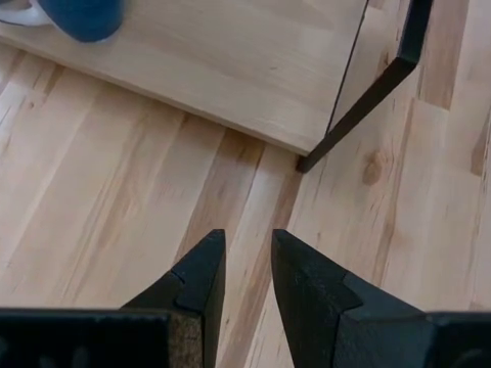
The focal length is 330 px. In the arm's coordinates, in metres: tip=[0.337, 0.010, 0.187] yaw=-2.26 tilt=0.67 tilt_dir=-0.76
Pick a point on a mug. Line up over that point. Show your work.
Mug: at (87, 18)
Where the gripper would land: (222, 277)
Offset right in the picture ≈ -0.114 m
Offset up in the picture ≈ 0.199 m
Picture right, in the arm's axes = (cos(yaw), sin(yaw)) = (cos(-2.26), sin(-2.26)) = (-0.636, -0.772)
Picture up, in the arm's axes = (-sin(yaw), cos(yaw)) = (0.772, -0.636)
Move = offset right × picture right + offset up × picture up = -0.114 × (-0.636, -0.772) + 0.199 × (0.772, -0.636) = (0.226, -0.039) m
New position = tip + move = (0.337, 0.010) + (0.226, -0.039) = (0.563, -0.029) m
Length of the move = √(0.226² + (-0.039)²) = 0.229 m
Lined up already (within 0.02 m)? 0.229 ≥ 0.02, so no
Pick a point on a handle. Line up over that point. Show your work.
Handle: at (30, 16)
Where the gripper would land: (222, 277)
Offset right in the picture ≈ -0.177 m
Offset up in the picture ≈ 0.222 m
Picture right, in the arm's axes = (cos(yaw), sin(yaw)) = (cos(-2.26), sin(-2.26)) = (-0.636, -0.772)
Picture up, in the arm's axes = (-sin(yaw), cos(yaw)) = (0.772, -0.636)
Move = offset right × picture right + offset up × picture up = -0.177 × (-0.636, -0.772) + 0.222 × (0.772, -0.636) = (0.284, -0.005) m
New position = tip + move = (0.337, 0.010) + (0.284, -0.005) = (0.621, 0.005) m
Length of the move = √(0.284² + (-0.005)²) = 0.284 m
Lined up already (within 0.02 m)? 0.284 ≥ 0.02, so no
